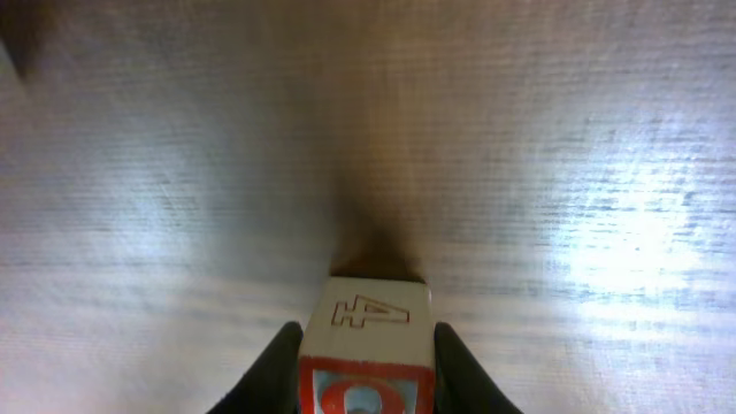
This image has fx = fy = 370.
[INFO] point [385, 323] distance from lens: 8 centimeters
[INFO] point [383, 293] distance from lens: 10 centimeters
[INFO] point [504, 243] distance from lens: 9 centimeters
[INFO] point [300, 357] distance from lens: 7 centimeters
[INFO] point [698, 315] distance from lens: 10 centimeters
